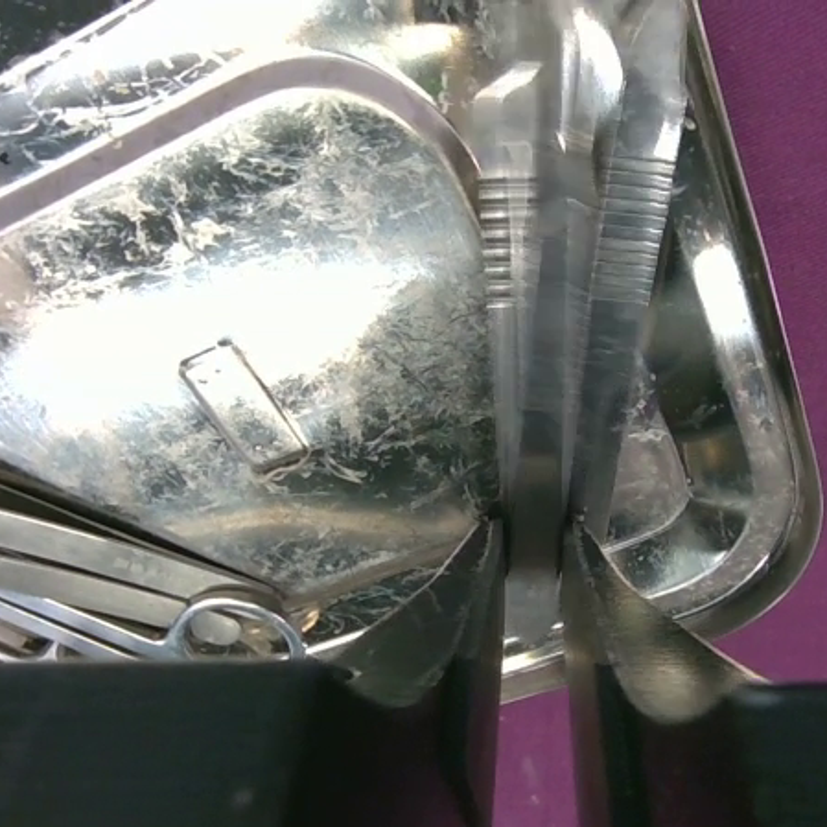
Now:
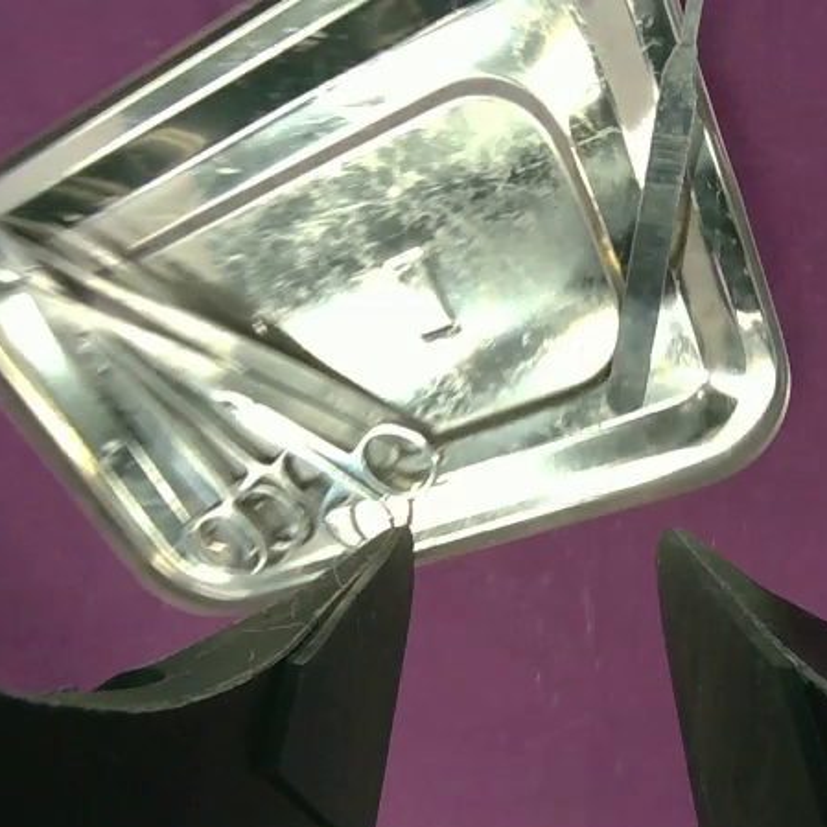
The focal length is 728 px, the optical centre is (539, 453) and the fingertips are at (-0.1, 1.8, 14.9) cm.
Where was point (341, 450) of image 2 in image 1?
[145, 632]
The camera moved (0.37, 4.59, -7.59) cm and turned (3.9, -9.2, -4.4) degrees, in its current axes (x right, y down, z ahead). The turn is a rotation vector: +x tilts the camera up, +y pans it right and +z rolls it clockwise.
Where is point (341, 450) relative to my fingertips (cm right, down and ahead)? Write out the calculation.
Same point in image 1: (145, 632)
Lens distortion: small
With the camera's turn undone = (145, 632) rotated by (-3.9, 9.2, 4.4) degrees = (267, 646)
Parallax in y = 646 − 450 = 196 px
Pixels from centre = 646 − 453 = 193 px
Depth = (focal length × move down − pixels from centre × move ahead) / parallax = (728 × 4.59 − 193 × (-7.59)) / 196 = (3341.52 − (-1464.87)) / 196 = 4806.39 / 196 = 24.5 cm
Right of the camera = (x − centre x) × depth / focal length = (341 − 539) × 24.5 / 728 = -6.7 cm
Down from the camera = (y − centre y) × depth / focal length = (450 − 453) × 24.5 / 728 = -0.1 cm
Offset = (right, down, depth) − fingertips = (-6.7, -0.1, 24.5) − (-0.1, 1.8, 14.9) = (-6.6, -1.9, 9.6) cm
Between the fingers? no
